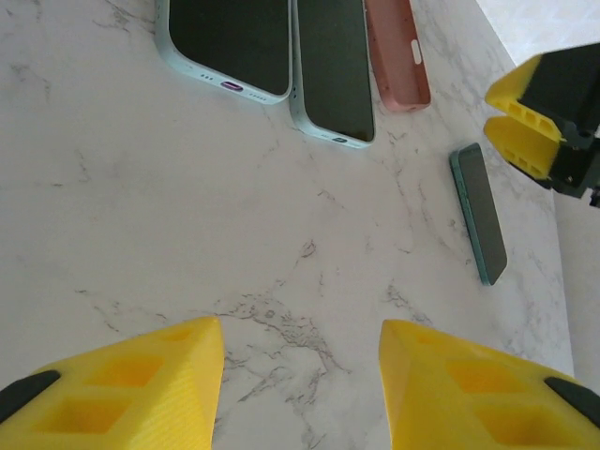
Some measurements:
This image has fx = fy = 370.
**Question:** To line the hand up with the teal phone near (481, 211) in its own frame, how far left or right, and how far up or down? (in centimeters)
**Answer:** right: 18.5 cm, down: 10.4 cm

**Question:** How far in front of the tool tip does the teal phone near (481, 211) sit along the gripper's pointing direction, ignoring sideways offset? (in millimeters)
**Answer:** 273 mm

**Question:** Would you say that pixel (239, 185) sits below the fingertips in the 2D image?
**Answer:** no

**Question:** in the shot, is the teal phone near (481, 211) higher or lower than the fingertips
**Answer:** higher

